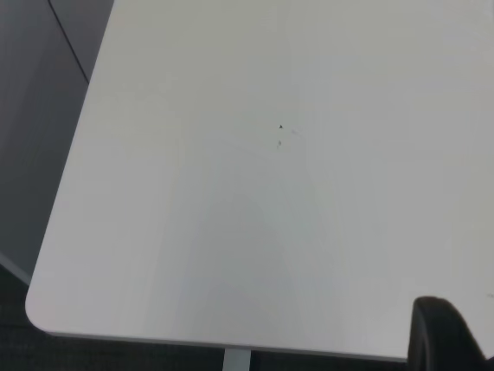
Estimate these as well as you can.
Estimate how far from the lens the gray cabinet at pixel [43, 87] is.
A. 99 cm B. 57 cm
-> A
